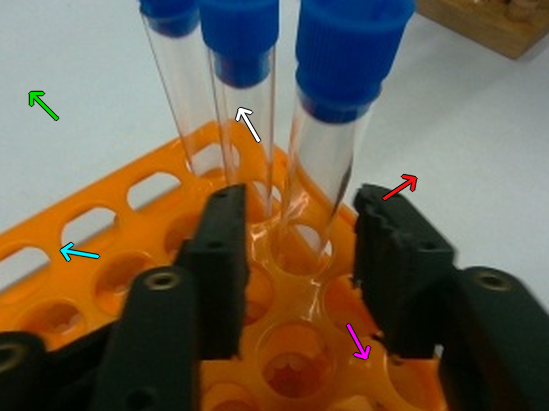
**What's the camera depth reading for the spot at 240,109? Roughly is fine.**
Roughly 9 centimetres from the viewpoint.

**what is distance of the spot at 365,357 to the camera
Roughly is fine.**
I'd say 10 centimetres.

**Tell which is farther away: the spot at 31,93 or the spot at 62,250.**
The spot at 31,93 lies farther out.

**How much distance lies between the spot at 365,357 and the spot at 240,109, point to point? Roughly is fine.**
Around 7 centimetres.

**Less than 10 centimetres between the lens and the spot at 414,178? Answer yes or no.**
no

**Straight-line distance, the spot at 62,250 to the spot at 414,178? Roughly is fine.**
Close to 15 centimetres.

